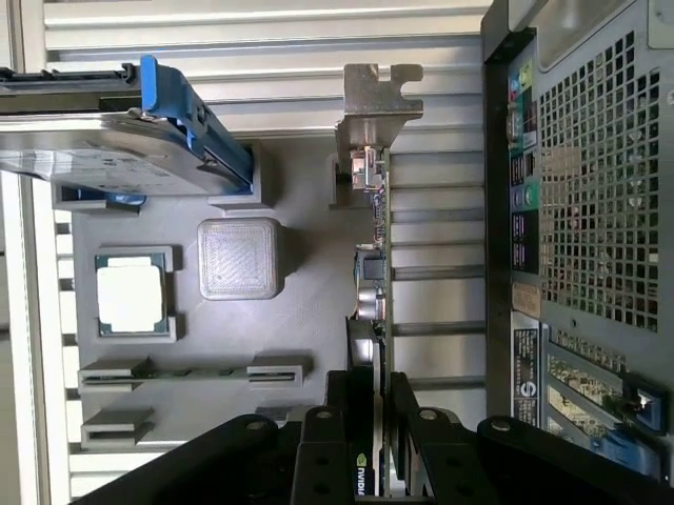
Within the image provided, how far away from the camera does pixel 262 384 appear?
265 millimetres

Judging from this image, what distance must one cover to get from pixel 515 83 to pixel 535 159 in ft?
0.179

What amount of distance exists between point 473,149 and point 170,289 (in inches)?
8.97

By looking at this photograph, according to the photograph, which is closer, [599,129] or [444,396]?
[599,129]

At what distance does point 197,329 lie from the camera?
0.284 metres

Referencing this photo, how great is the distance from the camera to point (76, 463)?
0.297m

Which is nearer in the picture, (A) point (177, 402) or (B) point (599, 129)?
(B) point (599, 129)

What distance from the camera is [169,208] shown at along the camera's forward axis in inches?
11.01

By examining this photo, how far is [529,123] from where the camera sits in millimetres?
235

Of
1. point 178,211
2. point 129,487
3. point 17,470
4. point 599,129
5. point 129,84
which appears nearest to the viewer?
point 129,487

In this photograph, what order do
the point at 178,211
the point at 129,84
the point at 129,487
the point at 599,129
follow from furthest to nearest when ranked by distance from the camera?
1. the point at 178,211
2. the point at 599,129
3. the point at 129,84
4. the point at 129,487

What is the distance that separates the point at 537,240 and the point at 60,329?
32.0cm

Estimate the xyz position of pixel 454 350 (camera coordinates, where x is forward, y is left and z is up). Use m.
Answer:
(0.290, -0.081, -0.066)

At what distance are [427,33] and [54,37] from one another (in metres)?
0.256

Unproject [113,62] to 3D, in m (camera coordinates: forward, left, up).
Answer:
(0.284, 0.155, 0.134)

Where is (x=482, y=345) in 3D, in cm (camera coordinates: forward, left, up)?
(28.9, -10.1, -6.2)

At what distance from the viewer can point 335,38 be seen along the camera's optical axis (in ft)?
0.922

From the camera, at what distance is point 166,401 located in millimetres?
286

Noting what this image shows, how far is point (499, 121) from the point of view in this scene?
0.260 metres

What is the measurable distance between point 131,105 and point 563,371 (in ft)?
0.842

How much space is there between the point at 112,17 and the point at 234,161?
17.0 cm

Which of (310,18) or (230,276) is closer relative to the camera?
(230,276)

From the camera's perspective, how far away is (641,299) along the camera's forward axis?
15.0 cm
